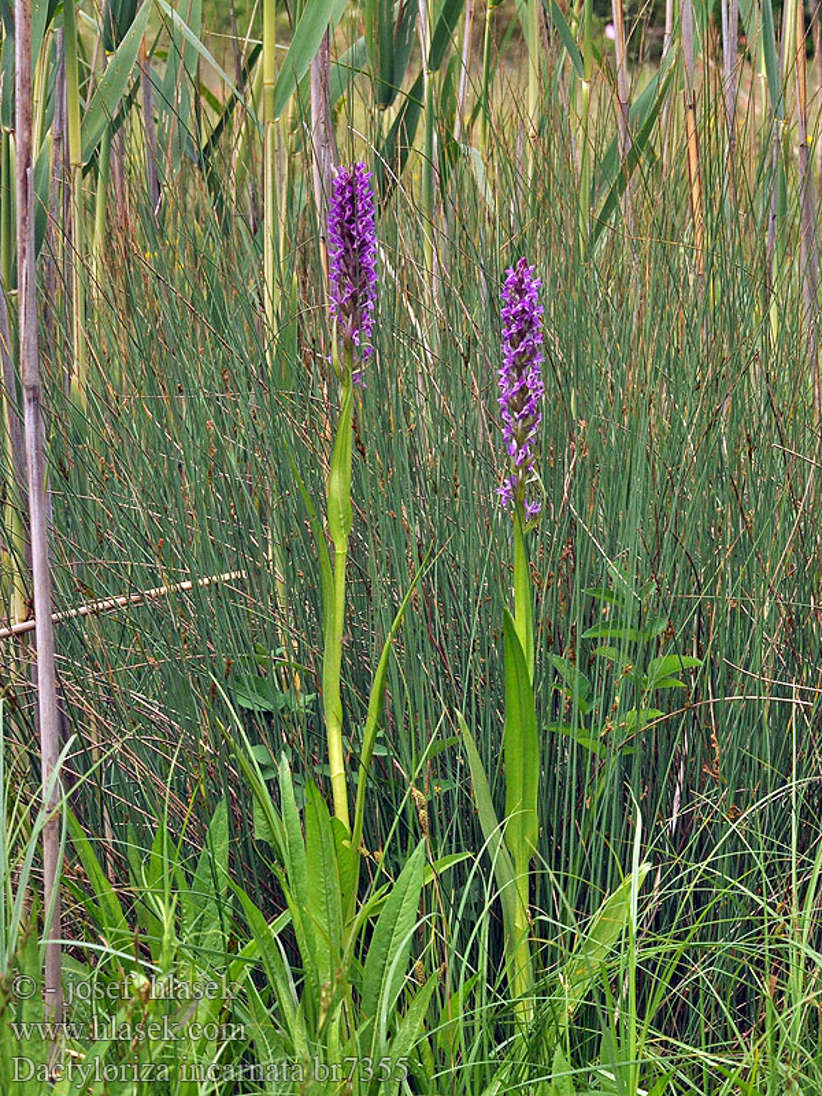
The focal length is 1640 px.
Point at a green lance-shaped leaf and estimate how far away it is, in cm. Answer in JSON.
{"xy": [377, 708], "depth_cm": 77.2}
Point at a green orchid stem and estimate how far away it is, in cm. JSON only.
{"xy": [524, 854], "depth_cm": 79.0}
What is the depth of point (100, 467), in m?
1.040
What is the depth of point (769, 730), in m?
0.926
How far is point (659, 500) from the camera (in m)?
0.988
